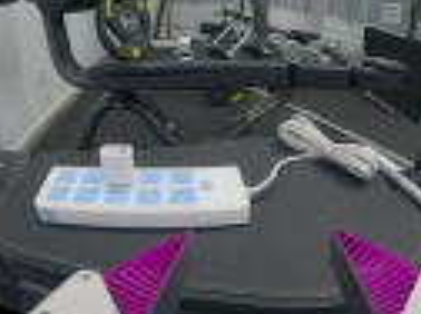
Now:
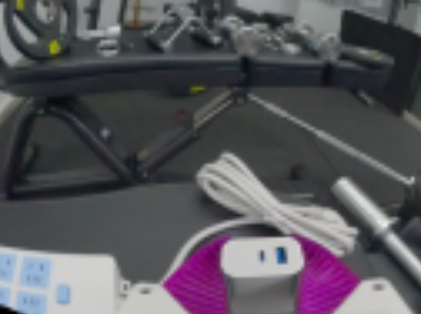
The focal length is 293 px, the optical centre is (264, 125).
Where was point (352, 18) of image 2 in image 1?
[374, 34]
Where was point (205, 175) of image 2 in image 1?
[284, 126]
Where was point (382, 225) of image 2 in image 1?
[396, 171]
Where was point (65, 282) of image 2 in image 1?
[207, 179]
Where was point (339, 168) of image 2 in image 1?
hidden
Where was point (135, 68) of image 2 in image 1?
[209, 70]
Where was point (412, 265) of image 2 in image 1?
[419, 196]
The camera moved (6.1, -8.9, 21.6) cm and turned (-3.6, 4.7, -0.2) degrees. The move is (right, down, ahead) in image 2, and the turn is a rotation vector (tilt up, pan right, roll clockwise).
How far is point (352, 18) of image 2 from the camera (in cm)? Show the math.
In image 1: (374, 34)
Lens distortion: too large to triangulate
Depth by eye ~ 282.5 cm
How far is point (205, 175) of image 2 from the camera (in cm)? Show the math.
In image 1: (284, 126)
Lens distortion: small
Without the rotation = (284, 126) rotated by (3.6, -4.7, 0.2) degrees = (260, 108)
Disparity in y = 108 - 175 = -67 px
Pixels from centre = 108 - 125 = -17 px
Depth = (focal length * move down - pixels from centre * move ahead) / disparity = (293 * (-8.9) - (-17) * 21.6) / (-67) = (-2607.7 - (-367.2)) / (-67) = -2240.5 / (-67) = 33.4 cm
